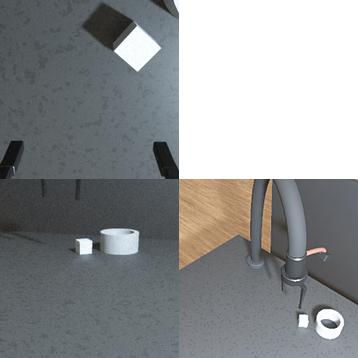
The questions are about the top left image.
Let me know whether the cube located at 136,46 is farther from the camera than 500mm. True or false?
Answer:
False.
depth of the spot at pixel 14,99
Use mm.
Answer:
Approximately 315mm.
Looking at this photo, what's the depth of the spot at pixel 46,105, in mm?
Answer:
Approximately 316mm.
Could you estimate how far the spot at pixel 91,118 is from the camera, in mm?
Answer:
Approximately 321mm.
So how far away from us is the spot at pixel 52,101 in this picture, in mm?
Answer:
Approximately 314mm.
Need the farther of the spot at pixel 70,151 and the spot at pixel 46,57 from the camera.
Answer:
The spot at pixel 70,151.
